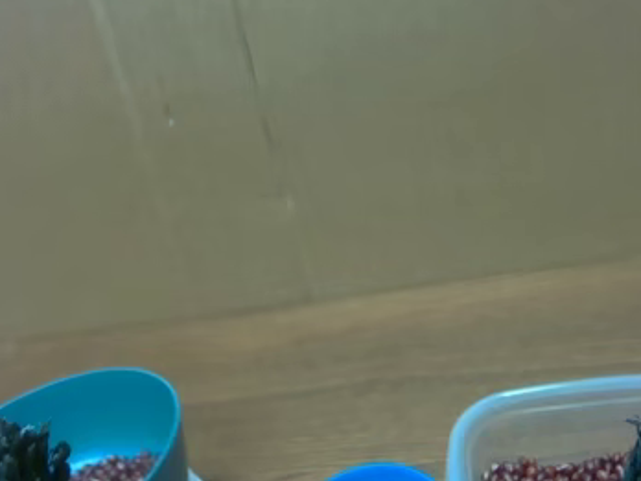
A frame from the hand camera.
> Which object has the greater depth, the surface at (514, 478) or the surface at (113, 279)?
surface at (113, 279)
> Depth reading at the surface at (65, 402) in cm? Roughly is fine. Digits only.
41
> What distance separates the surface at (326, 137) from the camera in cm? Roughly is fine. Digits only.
58
